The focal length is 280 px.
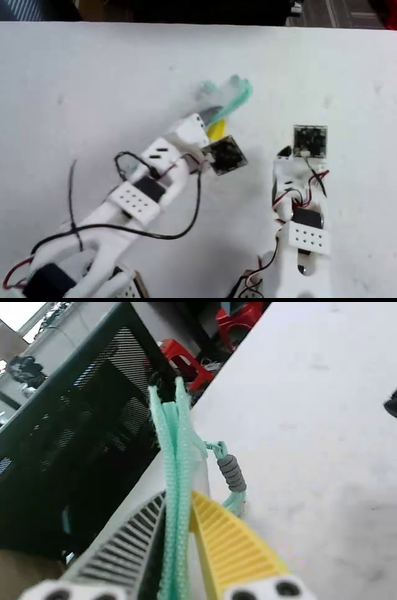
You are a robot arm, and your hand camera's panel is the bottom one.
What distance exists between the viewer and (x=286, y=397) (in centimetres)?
36.8

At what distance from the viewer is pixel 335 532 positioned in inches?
8.97

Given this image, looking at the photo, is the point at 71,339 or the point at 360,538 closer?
the point at 360,538

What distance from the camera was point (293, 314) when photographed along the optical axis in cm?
50.7

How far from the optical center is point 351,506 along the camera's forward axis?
233mm

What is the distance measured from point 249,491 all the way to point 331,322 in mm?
299

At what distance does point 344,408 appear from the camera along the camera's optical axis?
0.301 m

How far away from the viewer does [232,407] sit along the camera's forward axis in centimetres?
42.3

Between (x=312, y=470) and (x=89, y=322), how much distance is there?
1983mm

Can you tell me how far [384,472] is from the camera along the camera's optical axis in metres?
0.234

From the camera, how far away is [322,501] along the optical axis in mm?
250

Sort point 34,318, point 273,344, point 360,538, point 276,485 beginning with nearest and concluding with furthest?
point 360,538, point 276,485, point 273,344, point 34,318

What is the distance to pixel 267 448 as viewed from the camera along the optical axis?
0.328 metres

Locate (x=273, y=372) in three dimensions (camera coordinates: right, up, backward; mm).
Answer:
(112, 120, -422)

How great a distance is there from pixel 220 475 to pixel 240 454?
37mm

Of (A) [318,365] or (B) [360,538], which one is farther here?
(A) [318,365]

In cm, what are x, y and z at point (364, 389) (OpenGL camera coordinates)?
(17.7, 6.7, -30.0)

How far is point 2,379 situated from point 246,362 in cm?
147.1

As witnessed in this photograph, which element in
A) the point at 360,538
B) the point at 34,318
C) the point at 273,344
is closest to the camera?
the point at 360,538

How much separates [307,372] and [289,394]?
4.2cm

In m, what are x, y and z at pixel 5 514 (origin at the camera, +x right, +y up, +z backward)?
(-0.320, -0.104, -0.462)
